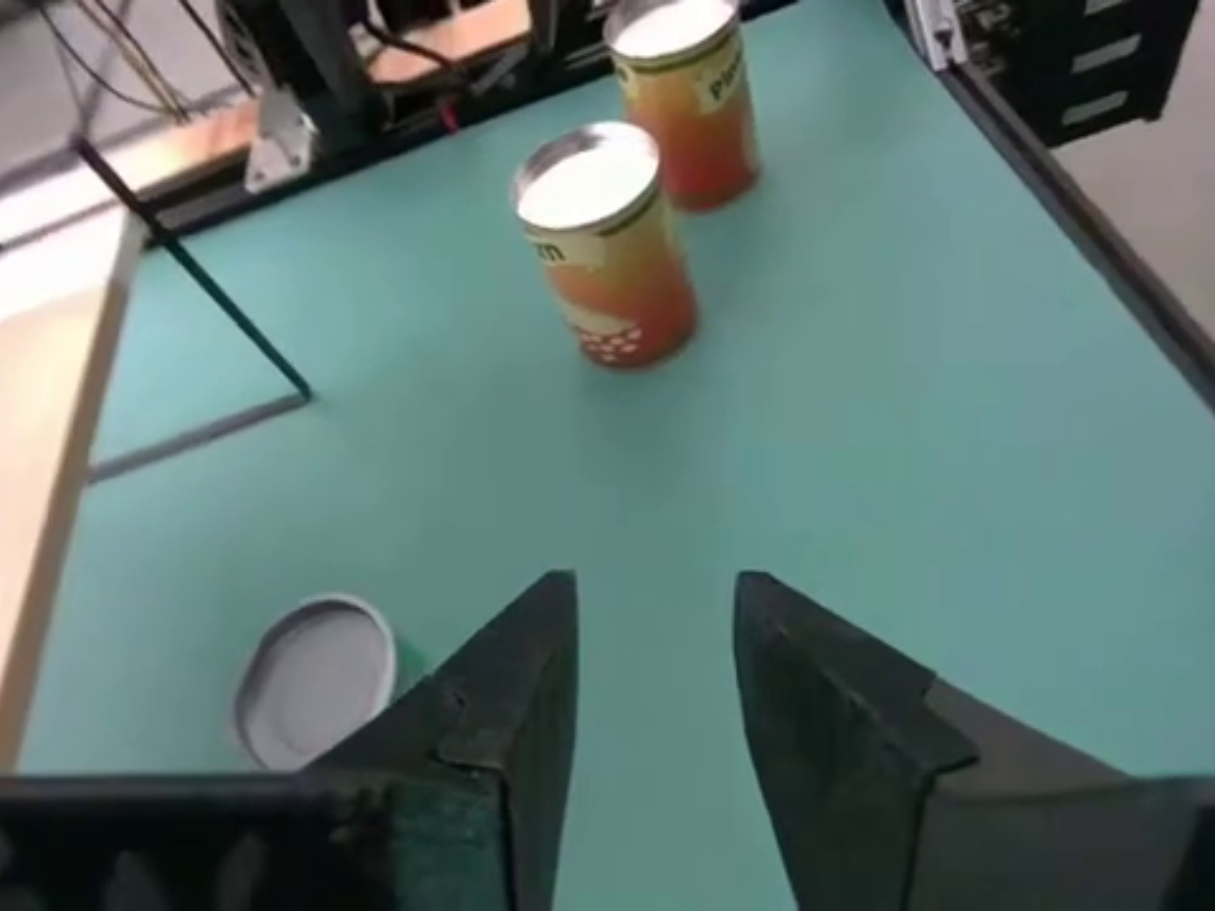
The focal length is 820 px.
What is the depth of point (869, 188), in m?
0.43
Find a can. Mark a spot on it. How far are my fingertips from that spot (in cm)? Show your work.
Where the fingertips would meet: pixel (658, 606), depth ~ 11.0 cm
Can: pixel (588, 201), depth ~ 34.7 cm
Ahead = object depth - fingertip depth = 34.7 - 11.0 = 23.7 cm
Right of the fingertips ~ -0.7 cm
Down from the fingertips ~ -13.0 cm
Distance = sqrt(ahead**2 + right**2 + down**2) = sqrt(23.7**2 + (-0.7)**2 + (-13.0)**2) = 27.0 cm
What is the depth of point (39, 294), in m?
0.34
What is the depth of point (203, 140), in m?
0.67
